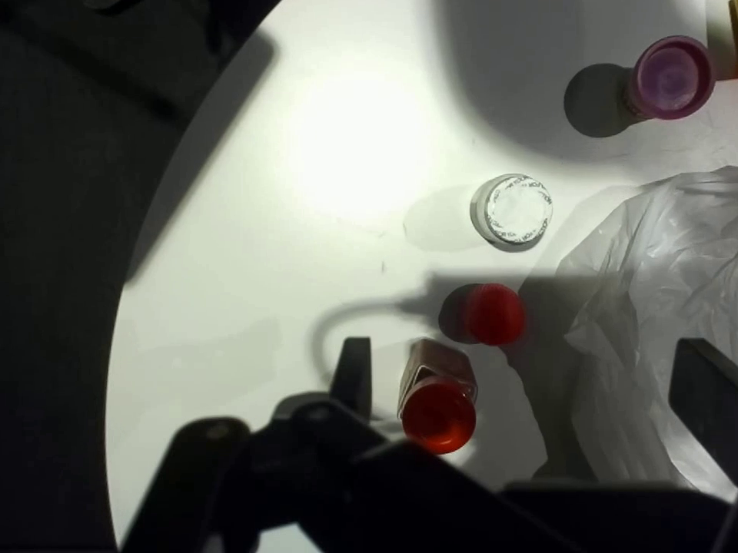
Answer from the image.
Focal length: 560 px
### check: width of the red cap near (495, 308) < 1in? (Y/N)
N

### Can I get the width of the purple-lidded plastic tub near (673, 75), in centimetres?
I'd put it at 5.1cm.

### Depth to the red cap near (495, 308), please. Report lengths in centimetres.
It's 39.7cm away.

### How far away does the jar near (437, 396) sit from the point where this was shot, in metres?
Estimated at 0.333m.

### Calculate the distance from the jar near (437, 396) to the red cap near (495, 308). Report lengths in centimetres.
Just about 9.2cm.

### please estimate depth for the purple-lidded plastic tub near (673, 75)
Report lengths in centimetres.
It's roughly 35.7cm from the lens.

